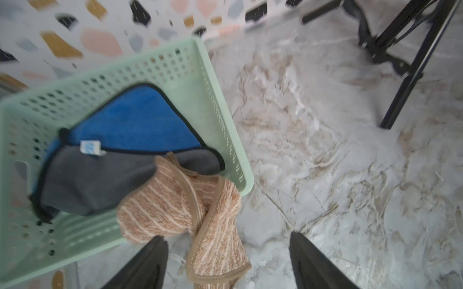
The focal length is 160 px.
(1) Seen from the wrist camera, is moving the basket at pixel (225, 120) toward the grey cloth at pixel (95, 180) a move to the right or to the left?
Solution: Left.
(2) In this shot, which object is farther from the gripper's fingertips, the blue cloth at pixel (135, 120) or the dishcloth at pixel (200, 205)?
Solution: The blue cloth.
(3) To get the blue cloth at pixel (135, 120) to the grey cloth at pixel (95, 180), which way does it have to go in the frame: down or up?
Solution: Down.
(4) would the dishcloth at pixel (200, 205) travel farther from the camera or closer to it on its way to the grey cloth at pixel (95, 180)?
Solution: Farther.
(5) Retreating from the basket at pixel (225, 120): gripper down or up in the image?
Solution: Down.
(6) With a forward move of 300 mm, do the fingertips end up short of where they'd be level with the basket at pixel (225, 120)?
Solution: No.
